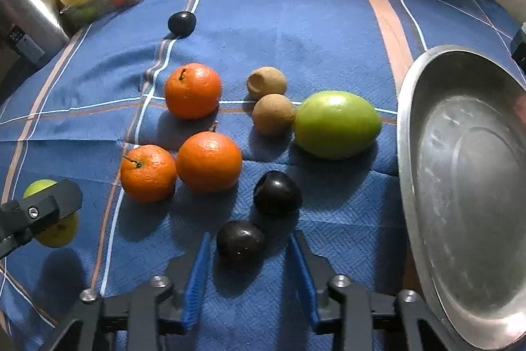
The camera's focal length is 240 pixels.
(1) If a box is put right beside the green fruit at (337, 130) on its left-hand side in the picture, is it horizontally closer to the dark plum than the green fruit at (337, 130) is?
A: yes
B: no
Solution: A
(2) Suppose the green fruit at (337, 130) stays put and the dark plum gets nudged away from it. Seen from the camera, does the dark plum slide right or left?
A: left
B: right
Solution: A
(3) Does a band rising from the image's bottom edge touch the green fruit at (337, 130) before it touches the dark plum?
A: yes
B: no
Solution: B
